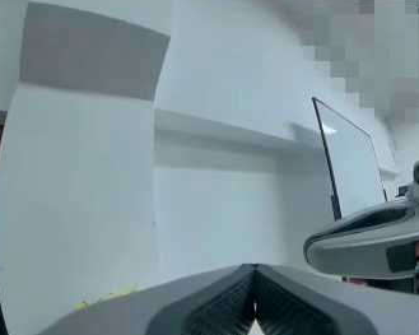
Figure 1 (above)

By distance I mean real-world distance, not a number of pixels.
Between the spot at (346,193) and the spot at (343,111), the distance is one thousand one hundred ninety millimetres.
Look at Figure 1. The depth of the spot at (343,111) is one thousand five hundred seventy-nine millimetres.
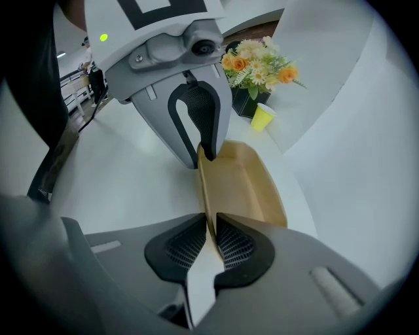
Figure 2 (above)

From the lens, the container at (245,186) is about one hundred seventy-four millimetres away.
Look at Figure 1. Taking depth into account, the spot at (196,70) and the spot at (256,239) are seven hundred eighty-six millimetres apart.
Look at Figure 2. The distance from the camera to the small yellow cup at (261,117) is two hundred seventy-five millimetres.
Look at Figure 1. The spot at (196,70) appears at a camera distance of seven hundred twenty-six millimetres.
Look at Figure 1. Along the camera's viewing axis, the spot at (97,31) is four hundred eight millimetres out.
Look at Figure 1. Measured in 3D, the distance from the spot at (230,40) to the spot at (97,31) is seven hundred seven millimetres.
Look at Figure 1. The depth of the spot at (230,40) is eight hundred ninety-nine millimetres.
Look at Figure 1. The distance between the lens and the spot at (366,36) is one thousand six hundred twenty-eight millimetres.
